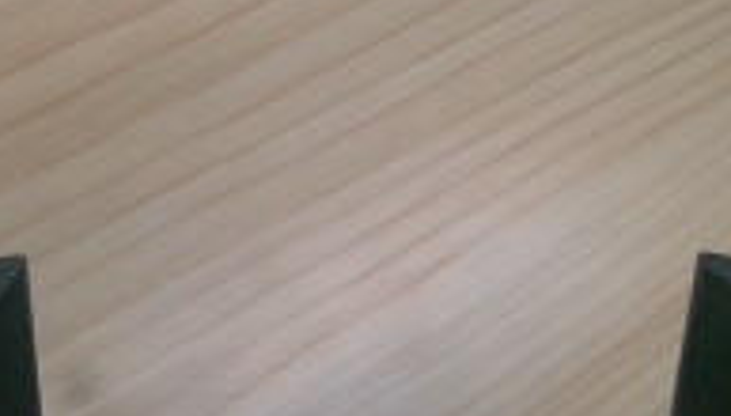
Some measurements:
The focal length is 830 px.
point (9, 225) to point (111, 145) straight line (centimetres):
2
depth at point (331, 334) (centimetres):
13
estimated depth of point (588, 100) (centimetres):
16
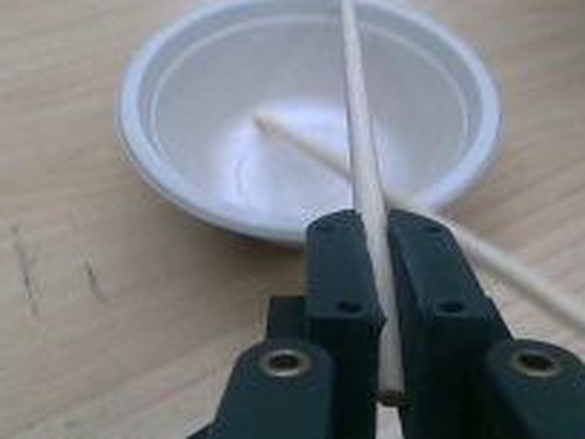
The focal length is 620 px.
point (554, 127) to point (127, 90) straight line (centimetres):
18
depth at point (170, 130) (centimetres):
22
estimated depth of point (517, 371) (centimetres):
7
